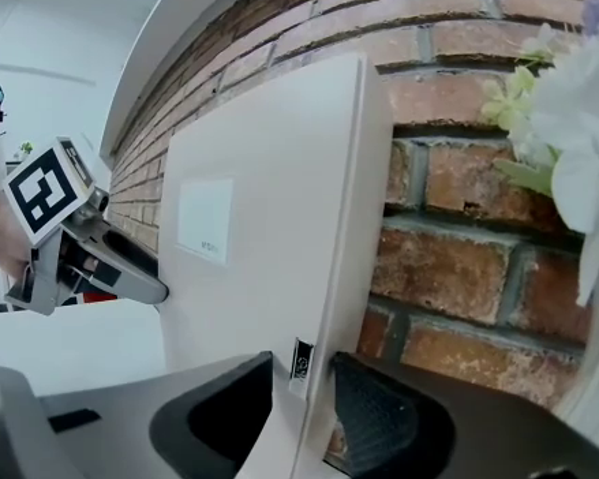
- the box at (261, 228) → the surface at (149, 279) length: 15.0 cm
- z offset the surface at (408, 292) from the surface at (343, 261): 2.2 cm
- closer to camera (the box at (261, 228) vs the surface at (149, 279)): the box at (261, 228)
- farther from lens, the surface at (318, 401) or the surface at (411, 307): the surface at (411, 307)
- camera-to-surface at (164, 118) distance: 47.8 cm
- the surface at (403, 120) z-depth: 12.9 cm
